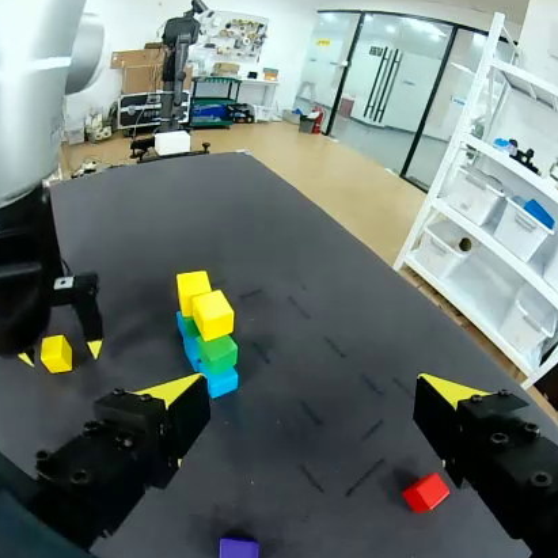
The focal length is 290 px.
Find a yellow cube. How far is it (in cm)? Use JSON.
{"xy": [212, 311], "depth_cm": 23.6}
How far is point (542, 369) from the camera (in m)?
1.176
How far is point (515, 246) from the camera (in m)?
1.192
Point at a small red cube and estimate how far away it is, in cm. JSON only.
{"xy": [426, 494], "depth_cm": 20.2}
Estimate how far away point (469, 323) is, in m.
1.578
